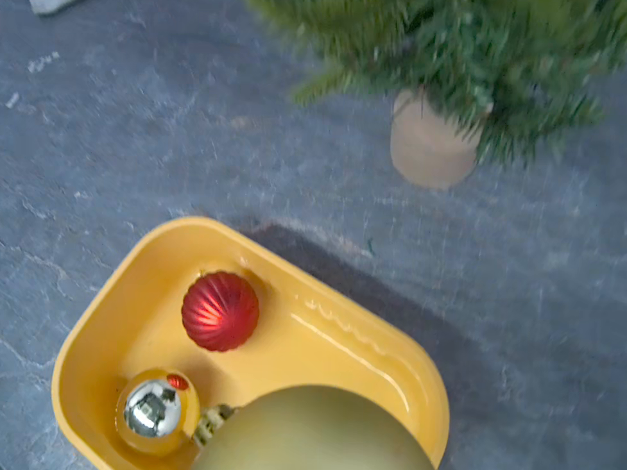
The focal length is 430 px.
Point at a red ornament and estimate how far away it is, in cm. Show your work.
Location: (222, 301)
Endpoints: (181, 311), (258, 311)
Size in pixels = 258 - 181 = 77 px
True size: about 5.5 cm
Distance = focal length * true size / size in pixels = 430 * 5.5 / 77 = 30.7 cm
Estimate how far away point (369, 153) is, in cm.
40.0
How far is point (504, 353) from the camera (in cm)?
32.3
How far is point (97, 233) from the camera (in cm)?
40.9
